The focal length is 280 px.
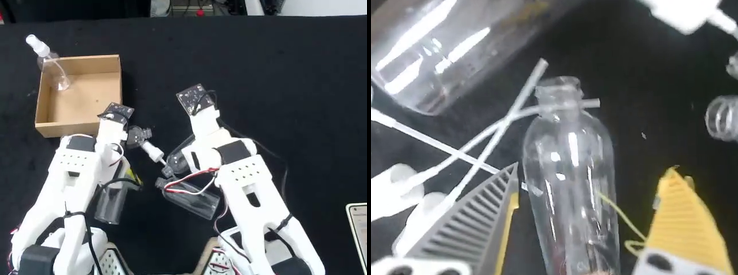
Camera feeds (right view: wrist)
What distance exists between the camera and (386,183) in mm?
180

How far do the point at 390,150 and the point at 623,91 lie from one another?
0.517 ft

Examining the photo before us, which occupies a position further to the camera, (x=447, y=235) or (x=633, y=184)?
(x=633, y=184)

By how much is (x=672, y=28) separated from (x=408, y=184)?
189mm

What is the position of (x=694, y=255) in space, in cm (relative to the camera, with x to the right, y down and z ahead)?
(3.9, 3.3, 7.7)

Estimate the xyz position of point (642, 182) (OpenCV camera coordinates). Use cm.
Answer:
(5.8, 2.9, 18.1)

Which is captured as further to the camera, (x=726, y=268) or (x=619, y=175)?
(x=619, y=175)

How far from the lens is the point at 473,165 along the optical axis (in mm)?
187

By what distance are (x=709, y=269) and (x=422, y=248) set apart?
0.080m

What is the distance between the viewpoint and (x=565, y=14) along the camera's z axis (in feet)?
0.524

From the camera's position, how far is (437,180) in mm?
192

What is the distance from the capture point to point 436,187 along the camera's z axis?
194 millimetres

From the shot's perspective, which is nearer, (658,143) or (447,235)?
(447,235)

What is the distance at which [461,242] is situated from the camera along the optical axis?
0.089 m

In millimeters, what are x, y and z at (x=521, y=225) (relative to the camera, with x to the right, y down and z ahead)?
(-23, 61, 195)

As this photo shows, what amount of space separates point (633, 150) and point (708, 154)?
4.5 centimetres

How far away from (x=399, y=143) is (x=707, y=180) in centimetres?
20.2

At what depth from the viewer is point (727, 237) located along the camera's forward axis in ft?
0.599

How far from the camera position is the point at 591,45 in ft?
0.533

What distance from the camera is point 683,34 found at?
15.8 cm

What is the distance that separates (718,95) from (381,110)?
211 millimetres
